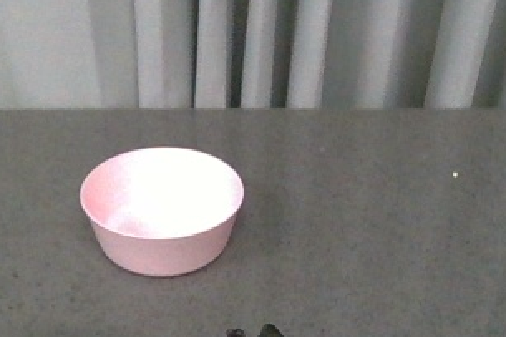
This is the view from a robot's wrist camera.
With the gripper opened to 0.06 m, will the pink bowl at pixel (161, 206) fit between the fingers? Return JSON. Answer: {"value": false}
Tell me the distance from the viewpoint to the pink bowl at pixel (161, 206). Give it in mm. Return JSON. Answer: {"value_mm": 540}
